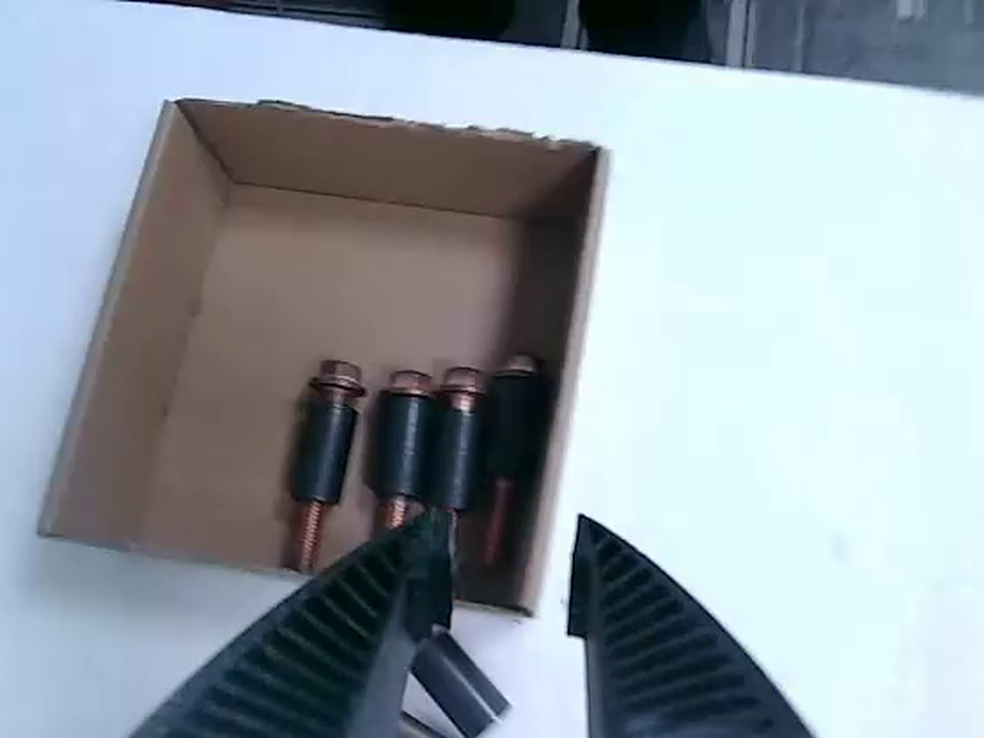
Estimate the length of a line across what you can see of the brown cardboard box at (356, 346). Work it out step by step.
Actual span ≈ 15.1 cm
Edges: (101, 308), (575, 380)
Apparent span = √((575 − 101)² + (380 − 308)²) = 479 px
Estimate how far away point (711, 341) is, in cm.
29.3
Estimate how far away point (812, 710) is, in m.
0.262
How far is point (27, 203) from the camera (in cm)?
32.2
